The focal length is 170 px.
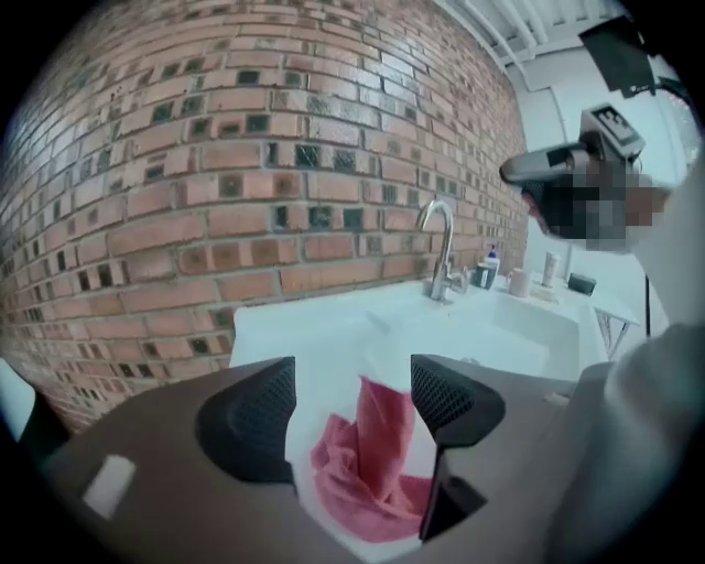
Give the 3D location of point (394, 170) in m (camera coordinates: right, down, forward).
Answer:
(0.099, -0.270, 0.361)

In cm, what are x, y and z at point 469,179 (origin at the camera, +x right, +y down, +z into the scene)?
(43.0, -37.6, 49.3)

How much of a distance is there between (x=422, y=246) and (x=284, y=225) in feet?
1.23

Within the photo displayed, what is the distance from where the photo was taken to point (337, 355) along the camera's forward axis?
0.27 meters

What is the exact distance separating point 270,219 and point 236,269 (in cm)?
11.5

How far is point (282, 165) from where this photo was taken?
26.2 centimetres

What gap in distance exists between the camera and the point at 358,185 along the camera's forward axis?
0.34 m

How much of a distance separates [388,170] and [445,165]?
0.24m

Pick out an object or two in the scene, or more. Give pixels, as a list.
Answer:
- crumpled pink cloth [368, 463]

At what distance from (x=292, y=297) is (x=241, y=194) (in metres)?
0.23

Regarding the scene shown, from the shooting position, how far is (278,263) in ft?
1.02

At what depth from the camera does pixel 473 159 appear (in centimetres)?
47.8

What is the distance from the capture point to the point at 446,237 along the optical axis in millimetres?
399

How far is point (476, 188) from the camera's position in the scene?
523 mm

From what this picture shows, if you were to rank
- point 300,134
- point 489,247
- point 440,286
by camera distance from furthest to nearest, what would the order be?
point 489,247 > point 440,286 > point 300,134

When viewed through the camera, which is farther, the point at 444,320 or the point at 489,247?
the point at 489,247

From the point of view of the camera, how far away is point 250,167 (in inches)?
9.41

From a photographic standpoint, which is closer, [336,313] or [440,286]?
[336,313]
